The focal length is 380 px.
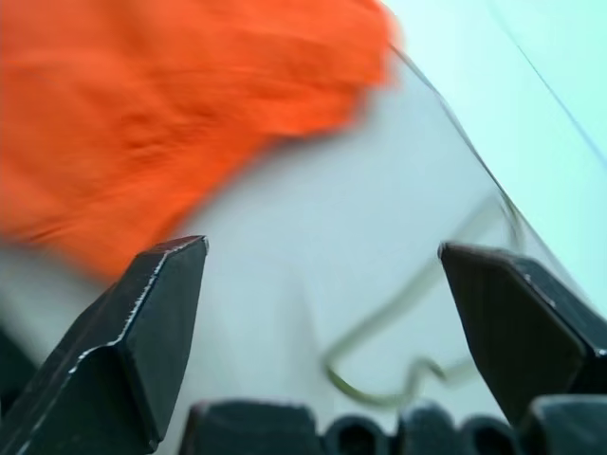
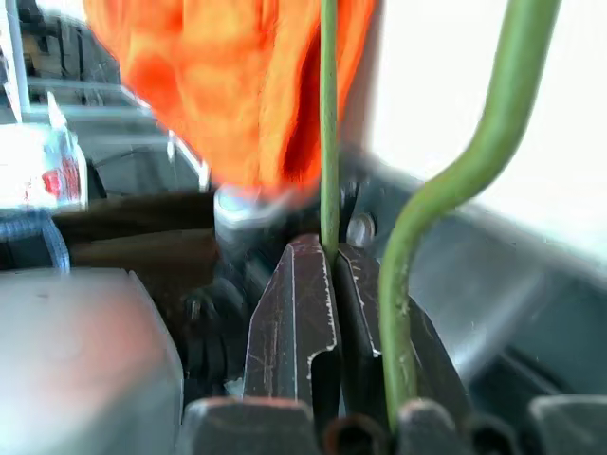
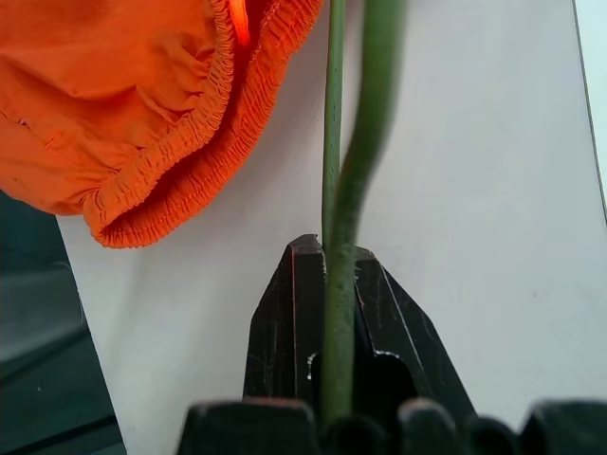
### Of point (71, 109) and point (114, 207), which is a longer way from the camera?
point (71, 109)

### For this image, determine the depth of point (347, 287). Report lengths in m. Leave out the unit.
0.068

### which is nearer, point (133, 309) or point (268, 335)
point (268, 335)

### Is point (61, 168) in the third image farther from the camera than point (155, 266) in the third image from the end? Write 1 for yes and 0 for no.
1

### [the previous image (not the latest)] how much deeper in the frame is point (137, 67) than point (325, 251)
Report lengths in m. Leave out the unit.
0.123

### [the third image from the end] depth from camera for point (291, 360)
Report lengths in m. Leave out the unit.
0.176

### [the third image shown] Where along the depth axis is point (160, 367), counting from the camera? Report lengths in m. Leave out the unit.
0.233

